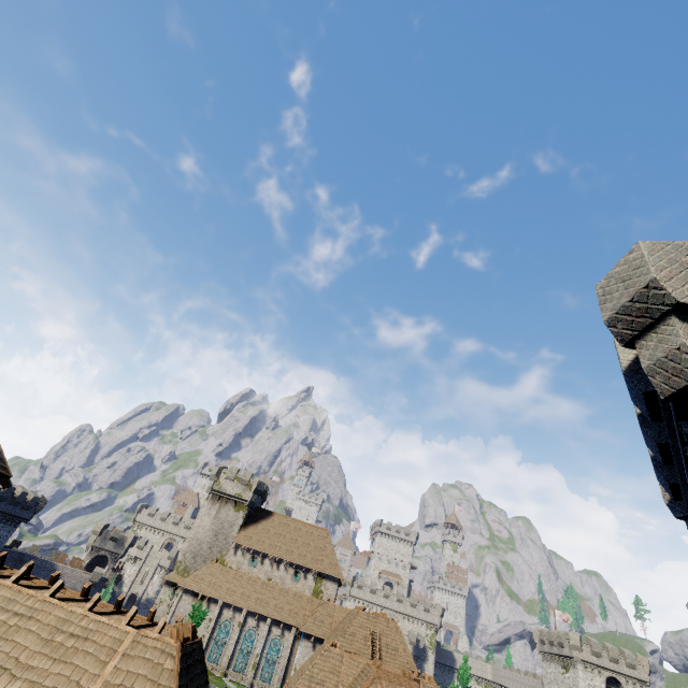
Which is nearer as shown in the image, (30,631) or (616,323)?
(616,323)

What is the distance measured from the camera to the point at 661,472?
10.7 meters

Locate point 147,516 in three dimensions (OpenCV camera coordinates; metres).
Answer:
(-44.38, 39.03, 77.81)

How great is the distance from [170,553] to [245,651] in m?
41.6

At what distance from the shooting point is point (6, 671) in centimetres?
898

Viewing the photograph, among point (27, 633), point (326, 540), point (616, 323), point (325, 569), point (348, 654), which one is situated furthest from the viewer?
point (326, 540)

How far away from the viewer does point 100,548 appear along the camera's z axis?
5784 cm

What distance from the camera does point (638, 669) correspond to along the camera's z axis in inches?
2012

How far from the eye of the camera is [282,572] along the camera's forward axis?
44906 mm

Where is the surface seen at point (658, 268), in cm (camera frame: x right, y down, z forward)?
(599, -144, 655)

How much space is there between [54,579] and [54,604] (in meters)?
3.01

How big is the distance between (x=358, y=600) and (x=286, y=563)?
40.2m

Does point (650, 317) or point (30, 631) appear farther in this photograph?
point (30, 631)

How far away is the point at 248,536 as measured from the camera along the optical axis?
155ft

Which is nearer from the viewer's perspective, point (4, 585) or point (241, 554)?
point (4, 585)

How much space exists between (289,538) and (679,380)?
52.2 meters

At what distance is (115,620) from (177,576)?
40.4m

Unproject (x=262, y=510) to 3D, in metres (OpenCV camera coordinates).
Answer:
(-12.22, 25.02, 51.81)

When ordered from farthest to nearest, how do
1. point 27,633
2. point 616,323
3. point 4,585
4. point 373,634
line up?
point 373,634 → point 4,585 → point 27,633 → point 616,323

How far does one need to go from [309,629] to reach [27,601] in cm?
3567

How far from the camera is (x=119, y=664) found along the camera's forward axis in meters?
9.59

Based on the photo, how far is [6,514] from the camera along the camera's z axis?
145ft

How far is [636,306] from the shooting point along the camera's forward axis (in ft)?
22.2
